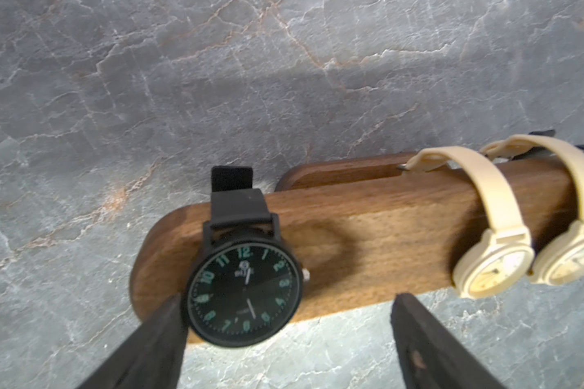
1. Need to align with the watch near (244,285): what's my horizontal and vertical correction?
Slide 1.3 cm left and 1.4 cm up.
